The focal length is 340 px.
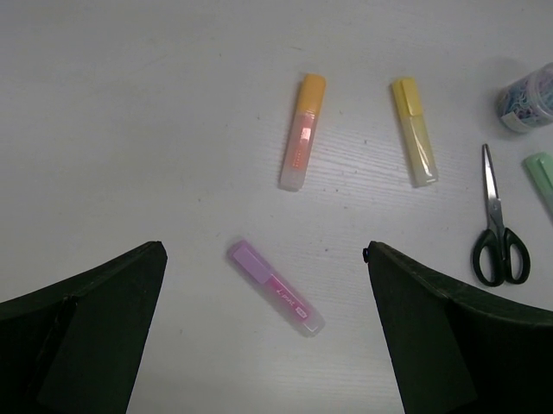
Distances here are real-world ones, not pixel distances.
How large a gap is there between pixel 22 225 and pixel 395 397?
1.311 feet

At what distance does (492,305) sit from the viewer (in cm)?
7.7

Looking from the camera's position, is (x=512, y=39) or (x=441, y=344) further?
(x=512, y=39)

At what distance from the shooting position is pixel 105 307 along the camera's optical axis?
99mm

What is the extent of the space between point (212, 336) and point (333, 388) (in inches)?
5.18

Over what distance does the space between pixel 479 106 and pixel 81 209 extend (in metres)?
0.434

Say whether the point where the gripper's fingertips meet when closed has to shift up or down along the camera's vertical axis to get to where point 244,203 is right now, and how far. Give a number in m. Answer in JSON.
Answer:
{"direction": "up", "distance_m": 0.025}

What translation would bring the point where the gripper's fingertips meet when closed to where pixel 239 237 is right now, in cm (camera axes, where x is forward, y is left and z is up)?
(18.6, 3.3, -0.9)

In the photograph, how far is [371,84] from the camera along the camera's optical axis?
0.365m

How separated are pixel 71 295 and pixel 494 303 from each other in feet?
0.346

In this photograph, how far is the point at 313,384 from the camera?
0.333 m

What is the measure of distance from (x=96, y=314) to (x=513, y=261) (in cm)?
41.5

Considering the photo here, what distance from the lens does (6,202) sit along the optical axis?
310 millimetres

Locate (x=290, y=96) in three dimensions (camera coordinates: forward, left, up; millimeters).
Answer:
(352, -12, 121)

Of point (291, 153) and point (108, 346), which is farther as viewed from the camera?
point (291, 153)

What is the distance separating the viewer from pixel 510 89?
1.204ft

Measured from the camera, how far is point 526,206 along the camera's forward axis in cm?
37.7

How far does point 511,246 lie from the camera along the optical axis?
0.369m

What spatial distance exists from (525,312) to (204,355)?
303 millimetres

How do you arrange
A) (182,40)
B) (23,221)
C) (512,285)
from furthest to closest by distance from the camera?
(512,285) > (182,40) > (23,221)

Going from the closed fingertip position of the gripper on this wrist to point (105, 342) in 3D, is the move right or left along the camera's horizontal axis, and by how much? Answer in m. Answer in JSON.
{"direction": "left", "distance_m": 0.046}

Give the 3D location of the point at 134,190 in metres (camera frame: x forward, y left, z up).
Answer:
(0.326, 0.140, 0.021)

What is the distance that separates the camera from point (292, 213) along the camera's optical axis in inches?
13.53

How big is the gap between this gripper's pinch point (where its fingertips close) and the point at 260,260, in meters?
0.177

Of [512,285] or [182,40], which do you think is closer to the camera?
[182,40]

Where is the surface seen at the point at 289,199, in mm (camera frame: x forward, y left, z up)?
(344, -10, 12)

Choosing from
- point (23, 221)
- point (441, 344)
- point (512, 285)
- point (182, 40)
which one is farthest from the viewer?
point (512, 285)
